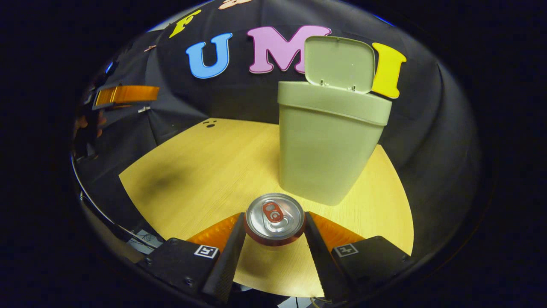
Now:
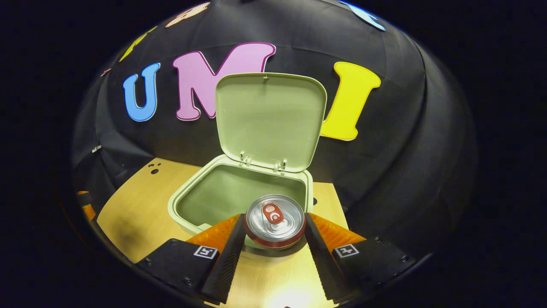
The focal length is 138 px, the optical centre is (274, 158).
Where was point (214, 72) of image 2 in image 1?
[287, 40]
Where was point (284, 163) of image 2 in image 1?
[354, 87]
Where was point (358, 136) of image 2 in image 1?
[400, 96]
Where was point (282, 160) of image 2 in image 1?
[352, 85]
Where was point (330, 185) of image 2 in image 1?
[380, 146]
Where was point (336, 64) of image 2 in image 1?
[373, 43]
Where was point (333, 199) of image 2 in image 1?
[384, 159]
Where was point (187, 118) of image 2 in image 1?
[260, 71]
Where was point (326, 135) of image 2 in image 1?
[376, 91]
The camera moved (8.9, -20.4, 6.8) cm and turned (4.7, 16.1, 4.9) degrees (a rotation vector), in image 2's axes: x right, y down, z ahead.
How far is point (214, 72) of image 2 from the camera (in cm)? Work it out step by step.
Match in image 1: (287, 40)
Lens distortion: too large to triangulate
Depth by eye: about 30.6 cm
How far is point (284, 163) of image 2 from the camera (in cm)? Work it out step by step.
Match in image 1: (354, 87)
Lens distortion: too large to triangulate
Depth by eye: about 26.8 cm
